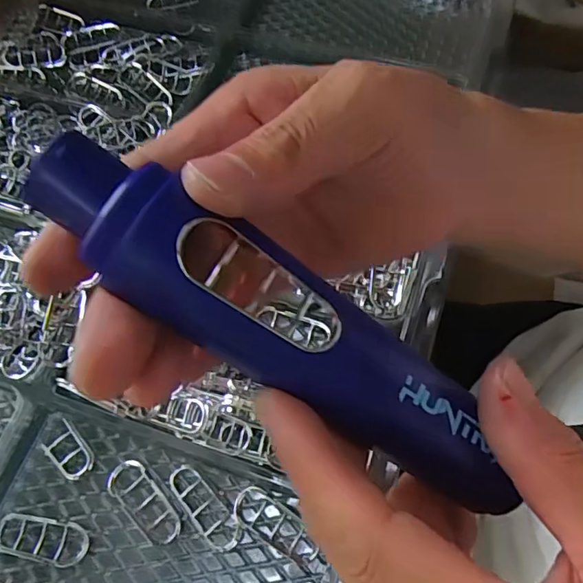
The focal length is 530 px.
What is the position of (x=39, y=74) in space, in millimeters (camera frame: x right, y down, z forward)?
(-213, -183, 450)

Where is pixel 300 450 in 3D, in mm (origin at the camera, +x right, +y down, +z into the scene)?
(2, 41, 139)

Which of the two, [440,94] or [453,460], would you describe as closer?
[453,460]

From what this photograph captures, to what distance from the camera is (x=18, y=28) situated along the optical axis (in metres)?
0.47

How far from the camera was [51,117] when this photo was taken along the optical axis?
417 mm

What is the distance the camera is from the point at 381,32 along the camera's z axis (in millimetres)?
444

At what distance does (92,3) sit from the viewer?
0.47 metres

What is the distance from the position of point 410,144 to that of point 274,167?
54mm

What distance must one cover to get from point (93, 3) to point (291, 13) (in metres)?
0.18

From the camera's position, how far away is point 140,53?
44.8 cm

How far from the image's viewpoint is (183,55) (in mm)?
448

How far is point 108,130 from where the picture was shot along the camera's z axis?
39.6 cm

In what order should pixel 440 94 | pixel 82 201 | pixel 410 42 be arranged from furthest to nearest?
pixel 410 42 > pixel 440 94 > pixel 82 201

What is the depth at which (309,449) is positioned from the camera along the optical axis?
13.9 cm

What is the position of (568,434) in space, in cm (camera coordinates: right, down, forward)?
(7.8, 4.1, 15.1)

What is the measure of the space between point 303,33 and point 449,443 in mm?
401

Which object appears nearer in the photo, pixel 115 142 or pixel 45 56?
pixel 115 142

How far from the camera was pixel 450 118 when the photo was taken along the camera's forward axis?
188 mm

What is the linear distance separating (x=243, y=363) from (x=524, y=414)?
0.08 m

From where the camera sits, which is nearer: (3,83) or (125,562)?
(125,562)

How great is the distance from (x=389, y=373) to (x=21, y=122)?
1.285 feet

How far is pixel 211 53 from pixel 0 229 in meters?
0.22

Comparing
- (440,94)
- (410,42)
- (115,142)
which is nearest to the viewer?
(440,94)
